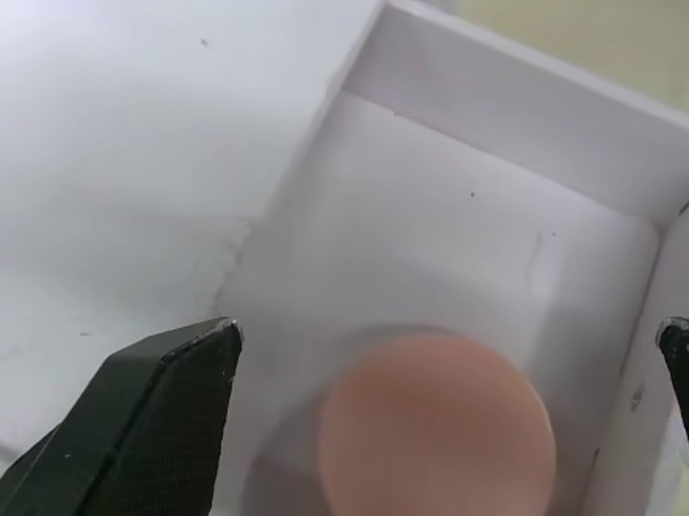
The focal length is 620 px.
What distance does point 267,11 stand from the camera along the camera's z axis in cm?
15.3

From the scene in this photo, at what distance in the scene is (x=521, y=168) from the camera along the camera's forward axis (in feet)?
0.589

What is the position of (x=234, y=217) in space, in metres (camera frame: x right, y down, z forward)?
(-0.022, -0.008, 0.125)

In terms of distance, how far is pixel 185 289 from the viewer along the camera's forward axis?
11.7cm

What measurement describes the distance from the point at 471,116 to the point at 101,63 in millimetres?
95

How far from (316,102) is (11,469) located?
99mm

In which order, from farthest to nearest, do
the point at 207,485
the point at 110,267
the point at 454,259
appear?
the point at 454,259, the point at 110,267, the point at 207,485

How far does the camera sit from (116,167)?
0.131 meters

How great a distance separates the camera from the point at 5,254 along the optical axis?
120 mm

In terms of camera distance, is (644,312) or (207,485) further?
(644,312)

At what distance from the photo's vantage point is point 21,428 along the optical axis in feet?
0.348

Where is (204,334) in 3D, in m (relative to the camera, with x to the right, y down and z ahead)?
(-0.020, 0.011, 0.089)

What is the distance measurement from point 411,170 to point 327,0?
1.96 inches

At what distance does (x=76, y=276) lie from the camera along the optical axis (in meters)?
0.119

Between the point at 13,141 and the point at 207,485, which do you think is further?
the point at 13,141

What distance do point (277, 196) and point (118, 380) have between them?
0.066 metres

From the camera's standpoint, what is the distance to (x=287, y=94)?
14.2cm

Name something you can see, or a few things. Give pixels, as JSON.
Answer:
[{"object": "pink makeup sponge", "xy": [437, 454]}]
